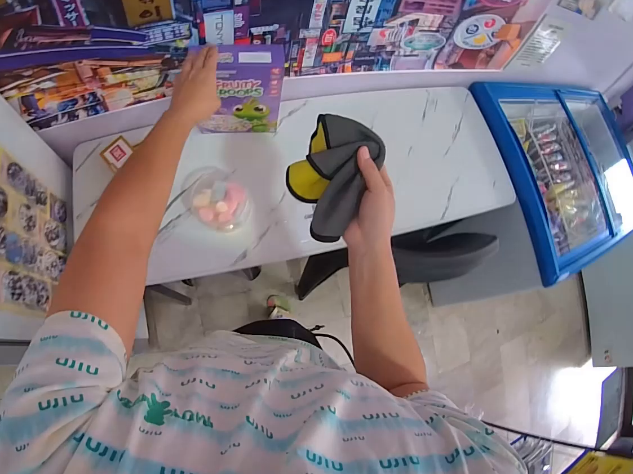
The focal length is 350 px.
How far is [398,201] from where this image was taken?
33.88 inches

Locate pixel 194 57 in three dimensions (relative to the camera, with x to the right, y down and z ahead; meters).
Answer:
(-0.188, -0.298, 0.490)

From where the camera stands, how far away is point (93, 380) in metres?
0.179

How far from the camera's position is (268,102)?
69.4 cm

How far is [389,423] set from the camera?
9.28 inches

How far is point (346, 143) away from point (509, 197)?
2.460ft

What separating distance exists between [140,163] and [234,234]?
39.2cm

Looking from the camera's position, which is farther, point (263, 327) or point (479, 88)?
point (479, 88)

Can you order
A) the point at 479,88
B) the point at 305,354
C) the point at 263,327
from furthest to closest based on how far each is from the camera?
the point at 479,88
the point at 263,327
the point at 305,354

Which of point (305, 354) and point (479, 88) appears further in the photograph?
point (479, 88)

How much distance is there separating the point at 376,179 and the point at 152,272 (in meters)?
0.558

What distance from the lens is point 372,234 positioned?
41.0 cm

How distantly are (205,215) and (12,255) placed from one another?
0.395 metres

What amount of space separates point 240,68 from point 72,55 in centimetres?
33.3

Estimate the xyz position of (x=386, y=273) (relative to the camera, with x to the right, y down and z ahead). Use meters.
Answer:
(0.087, 0.045, 0.419)

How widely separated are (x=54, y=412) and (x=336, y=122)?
1.377ft

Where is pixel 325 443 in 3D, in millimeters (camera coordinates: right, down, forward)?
(14, 139, 206)

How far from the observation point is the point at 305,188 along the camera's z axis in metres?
0.485

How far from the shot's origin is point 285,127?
838 millimetres

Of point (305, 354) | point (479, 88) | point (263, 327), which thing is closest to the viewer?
point (305, 354)

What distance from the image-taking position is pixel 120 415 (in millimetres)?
168

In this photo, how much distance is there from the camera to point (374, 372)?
42.2cm
